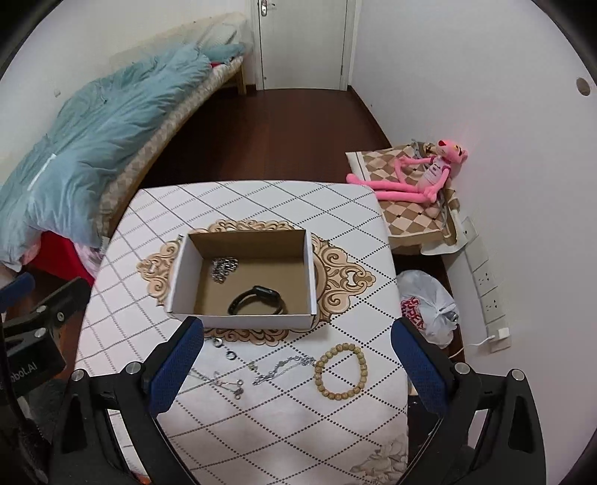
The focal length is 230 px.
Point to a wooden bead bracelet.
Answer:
[340, 371]

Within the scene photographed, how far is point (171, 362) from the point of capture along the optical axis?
0.07 metres

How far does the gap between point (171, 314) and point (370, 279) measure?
289mm

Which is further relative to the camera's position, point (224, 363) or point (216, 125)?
point (216, 125)

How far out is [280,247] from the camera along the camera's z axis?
0.34 m

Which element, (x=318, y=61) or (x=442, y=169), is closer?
(x=442, y=169)

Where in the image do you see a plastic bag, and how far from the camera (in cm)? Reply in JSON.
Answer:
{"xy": [429, 302], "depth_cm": 59.9}

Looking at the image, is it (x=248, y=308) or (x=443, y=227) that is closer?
(x=248, y=308)

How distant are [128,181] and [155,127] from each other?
25.5 centimetres

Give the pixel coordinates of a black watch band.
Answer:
[261, 295]

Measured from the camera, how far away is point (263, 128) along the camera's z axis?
1.42 meters

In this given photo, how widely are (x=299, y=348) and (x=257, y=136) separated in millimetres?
1417

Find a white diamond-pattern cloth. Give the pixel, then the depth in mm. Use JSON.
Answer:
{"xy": [243, 209], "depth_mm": 422}

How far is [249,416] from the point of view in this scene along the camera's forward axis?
0.786 feet

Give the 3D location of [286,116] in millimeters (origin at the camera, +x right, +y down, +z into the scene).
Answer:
(-81, -1033, 1522)

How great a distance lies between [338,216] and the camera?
1.354 ft

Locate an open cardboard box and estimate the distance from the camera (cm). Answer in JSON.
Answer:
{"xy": [179, 272], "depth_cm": 27.8}

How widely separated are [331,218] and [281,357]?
25.0 cm

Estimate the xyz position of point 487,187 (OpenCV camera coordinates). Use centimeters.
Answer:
(57.5, -20.0, 49.6)

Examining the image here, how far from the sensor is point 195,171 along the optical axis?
3.816 ft

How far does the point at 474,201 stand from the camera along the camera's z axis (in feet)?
1.86

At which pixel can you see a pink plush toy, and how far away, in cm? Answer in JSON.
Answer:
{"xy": [422, 175], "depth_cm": 71.4}

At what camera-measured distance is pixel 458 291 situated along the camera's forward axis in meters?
0.67
